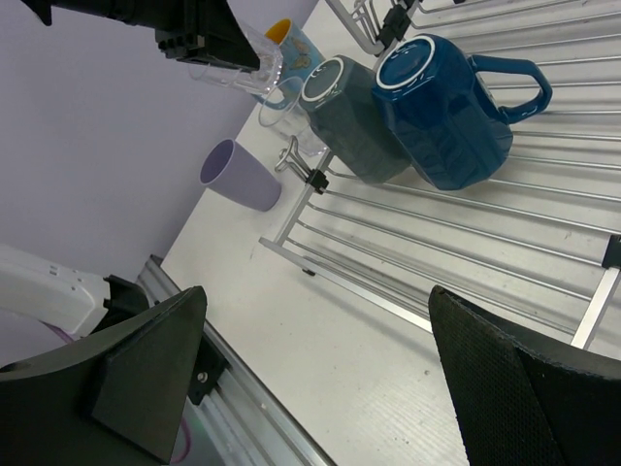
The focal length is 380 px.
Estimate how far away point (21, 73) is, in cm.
58.6
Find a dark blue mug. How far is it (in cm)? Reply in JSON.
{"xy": [434, 102], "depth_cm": 26.0}
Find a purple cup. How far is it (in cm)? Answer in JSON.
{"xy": [231, 172], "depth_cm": 51.6}
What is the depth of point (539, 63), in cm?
38.4
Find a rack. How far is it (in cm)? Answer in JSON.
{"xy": [518, 242], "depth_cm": 32.3}
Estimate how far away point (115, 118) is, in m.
0.680
